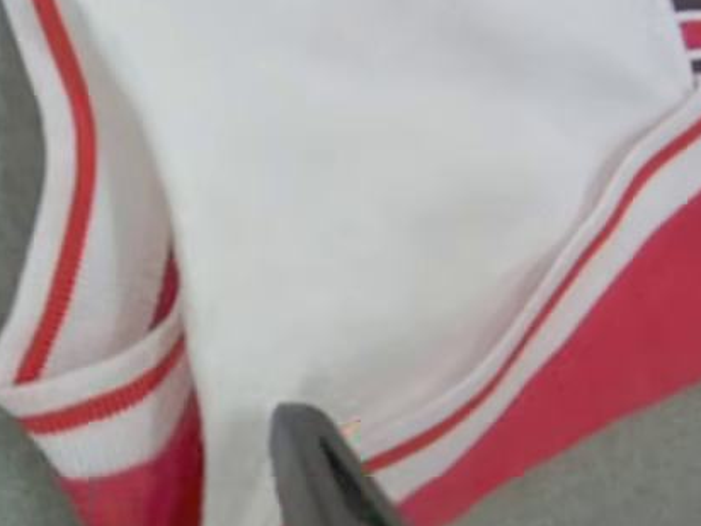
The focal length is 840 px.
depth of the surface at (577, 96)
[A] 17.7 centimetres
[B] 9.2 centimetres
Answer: [A] 17.7 centimetres
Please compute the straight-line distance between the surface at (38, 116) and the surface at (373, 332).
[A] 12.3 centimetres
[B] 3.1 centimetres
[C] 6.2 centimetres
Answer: [C] 6.2 centimetres
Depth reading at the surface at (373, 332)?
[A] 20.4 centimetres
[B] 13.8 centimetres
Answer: [B] 13.8 centimetres
